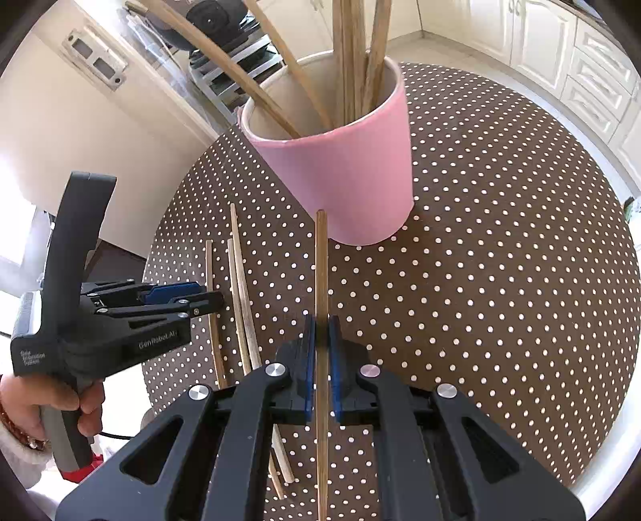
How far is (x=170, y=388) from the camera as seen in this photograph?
0.633ft

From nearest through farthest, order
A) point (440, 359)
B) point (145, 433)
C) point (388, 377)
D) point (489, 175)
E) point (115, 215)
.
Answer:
point (145, 433) < point (388, 377) < point (440, 359) < point (489, 175) < point (115, 215)

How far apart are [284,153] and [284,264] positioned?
0.108 m

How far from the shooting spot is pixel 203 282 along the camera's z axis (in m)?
0.211

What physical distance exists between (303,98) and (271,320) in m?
0.150

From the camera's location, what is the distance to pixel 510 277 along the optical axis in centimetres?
13.0

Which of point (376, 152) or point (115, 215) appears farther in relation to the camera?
point (115, 215)

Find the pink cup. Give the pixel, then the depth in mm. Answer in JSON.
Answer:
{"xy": [352, 176], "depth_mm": 101}

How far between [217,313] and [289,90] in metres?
0.176

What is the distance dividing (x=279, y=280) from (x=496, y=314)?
158mm

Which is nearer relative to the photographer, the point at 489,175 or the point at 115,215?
the point at 489,175

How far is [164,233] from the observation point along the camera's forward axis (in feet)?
0.844

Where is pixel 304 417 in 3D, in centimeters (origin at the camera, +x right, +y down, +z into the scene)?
(-0.4, 4.6, 6.3)

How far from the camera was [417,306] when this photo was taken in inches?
5.81

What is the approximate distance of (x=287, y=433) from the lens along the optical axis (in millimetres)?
146

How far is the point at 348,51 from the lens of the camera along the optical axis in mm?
90

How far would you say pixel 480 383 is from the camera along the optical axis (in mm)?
118

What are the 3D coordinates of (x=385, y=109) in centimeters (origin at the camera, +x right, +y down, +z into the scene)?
(2.4, -5.6, 7.6)
